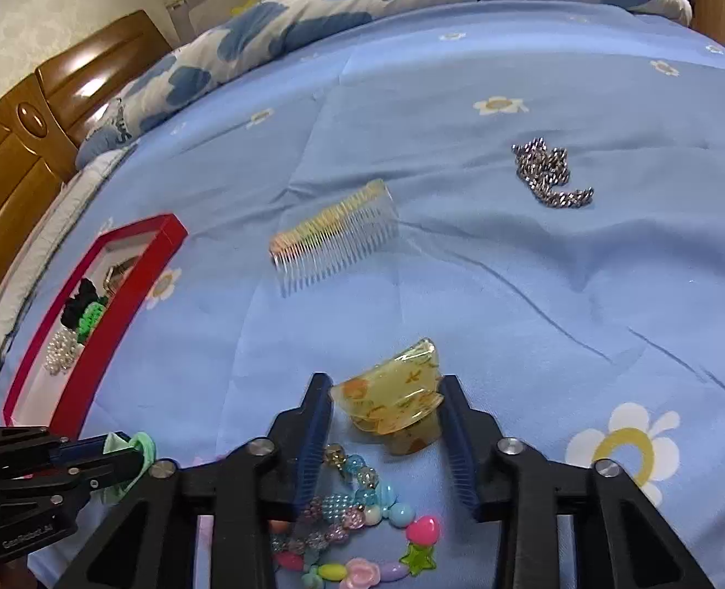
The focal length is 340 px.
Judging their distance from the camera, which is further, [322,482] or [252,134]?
[252,134]

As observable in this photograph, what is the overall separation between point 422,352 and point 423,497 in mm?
55

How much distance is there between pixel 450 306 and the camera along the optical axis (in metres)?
0.152

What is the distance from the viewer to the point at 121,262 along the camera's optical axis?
0.328 meters

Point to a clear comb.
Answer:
[334,243]

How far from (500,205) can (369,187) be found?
0.274 ft

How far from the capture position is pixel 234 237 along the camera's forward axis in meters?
0.254

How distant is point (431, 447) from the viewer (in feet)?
0.382

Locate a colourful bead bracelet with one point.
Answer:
[359, 534]

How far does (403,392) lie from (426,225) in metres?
0.102

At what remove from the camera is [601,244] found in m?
0.133

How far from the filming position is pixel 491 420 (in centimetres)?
8.9

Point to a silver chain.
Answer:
(551, 175)

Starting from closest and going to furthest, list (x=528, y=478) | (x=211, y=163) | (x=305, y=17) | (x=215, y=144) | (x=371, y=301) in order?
(x=528, y=478) < (x=371, y=301) < (x=211, y=163) < (x=215, y=144) < (x=305, y=17)

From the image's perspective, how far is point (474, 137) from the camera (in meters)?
0.235

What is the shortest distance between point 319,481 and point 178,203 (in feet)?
1.179

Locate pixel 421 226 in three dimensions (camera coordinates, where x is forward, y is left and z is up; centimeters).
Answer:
(18.5, -3.3, 3.8)

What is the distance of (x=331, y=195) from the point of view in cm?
24.2

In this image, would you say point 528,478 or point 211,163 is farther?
point 211,163

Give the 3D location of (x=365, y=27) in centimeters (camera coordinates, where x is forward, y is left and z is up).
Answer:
(59.5, 0.3, 61.1)
